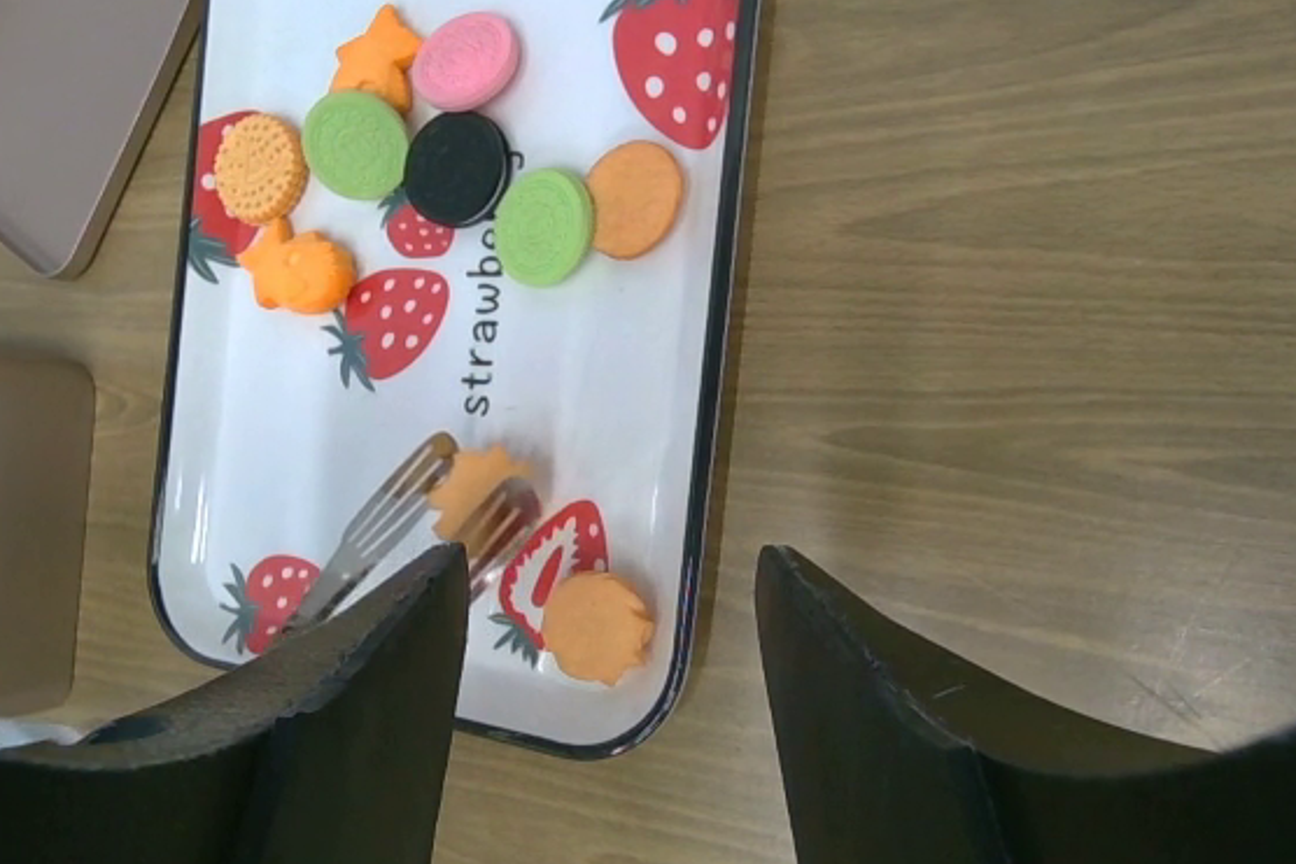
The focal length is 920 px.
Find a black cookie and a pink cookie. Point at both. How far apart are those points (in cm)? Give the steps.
Black cookie: pixel (455, 175), depth: about 35.9 cm
Pink cookie: pixel (467, 59), depth: about 35.7 cm
Gap across the image: about 4.6 cm
Depth gap = 35.9 - 35.7 = 0.2 cm
Straight-line distance = sqrt(gap across the image^2 + depth gap^2) = sqrt(4.6^2 + 0.2^2) = 4.6 cm
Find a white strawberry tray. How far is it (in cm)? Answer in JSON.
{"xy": [590, 373], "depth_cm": 34.3}
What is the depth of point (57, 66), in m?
0.483
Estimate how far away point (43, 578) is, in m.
0.444
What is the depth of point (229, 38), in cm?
41.4
